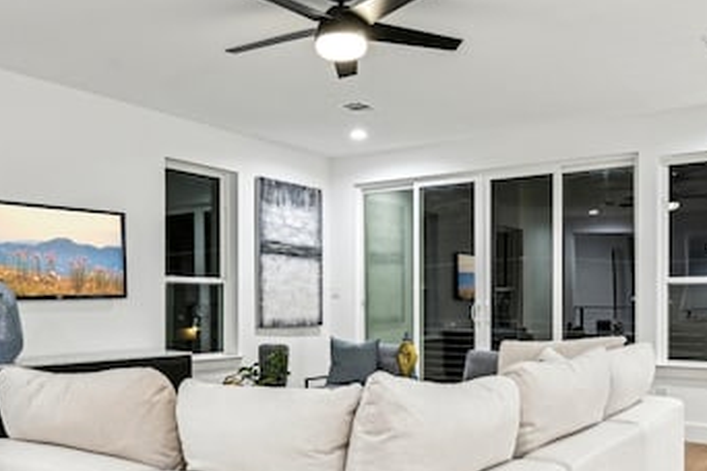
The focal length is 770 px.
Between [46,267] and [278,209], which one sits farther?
[278,209]

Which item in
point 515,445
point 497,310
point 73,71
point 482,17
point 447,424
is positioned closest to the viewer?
point 447,424

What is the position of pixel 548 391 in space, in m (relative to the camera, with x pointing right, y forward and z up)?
(0.64, 2.47, -0.51)

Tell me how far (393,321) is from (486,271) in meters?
1.10

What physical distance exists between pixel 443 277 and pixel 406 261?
1.39ft

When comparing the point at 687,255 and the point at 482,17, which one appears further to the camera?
the point at 687,255

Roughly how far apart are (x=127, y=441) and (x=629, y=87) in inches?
172

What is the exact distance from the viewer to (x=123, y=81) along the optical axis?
5.27m

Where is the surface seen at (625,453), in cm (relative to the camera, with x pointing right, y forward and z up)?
(98, 270, -79)

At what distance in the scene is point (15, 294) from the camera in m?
4.91

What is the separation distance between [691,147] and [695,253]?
796mm

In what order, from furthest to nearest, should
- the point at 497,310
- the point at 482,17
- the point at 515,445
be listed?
the point at 497,310 → the point at 482,17 → the point at 515,445

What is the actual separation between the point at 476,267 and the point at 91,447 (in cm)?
510

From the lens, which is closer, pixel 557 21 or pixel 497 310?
pixel 557 21

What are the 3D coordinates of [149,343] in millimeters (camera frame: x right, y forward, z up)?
(-1563, 5853, -840)

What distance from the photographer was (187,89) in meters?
5.45

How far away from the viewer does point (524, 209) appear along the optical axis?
22.3ft

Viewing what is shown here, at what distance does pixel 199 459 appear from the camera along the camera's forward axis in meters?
2.07

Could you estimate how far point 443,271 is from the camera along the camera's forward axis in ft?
23.8

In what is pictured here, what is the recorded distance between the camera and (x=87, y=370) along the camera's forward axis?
4685 millimetres

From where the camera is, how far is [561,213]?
6537 millimetres

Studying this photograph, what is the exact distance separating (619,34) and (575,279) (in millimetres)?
2627

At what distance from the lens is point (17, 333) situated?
454cm
